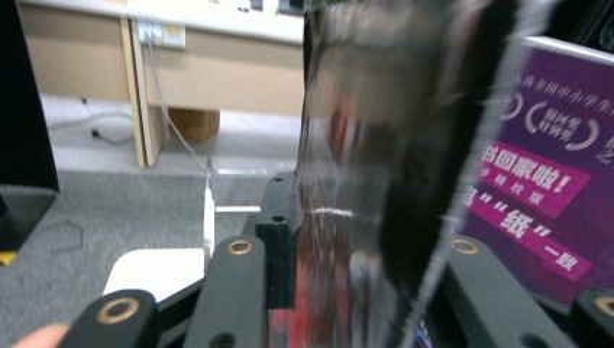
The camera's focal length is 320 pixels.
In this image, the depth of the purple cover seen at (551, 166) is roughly 0.140 m.
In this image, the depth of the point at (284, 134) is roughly 2.119 m.
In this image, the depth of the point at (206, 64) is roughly 1.303 m.
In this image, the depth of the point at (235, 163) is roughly 1.714 m.
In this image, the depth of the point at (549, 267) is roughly 0.138 m.
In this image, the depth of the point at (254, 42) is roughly 1.283 m.
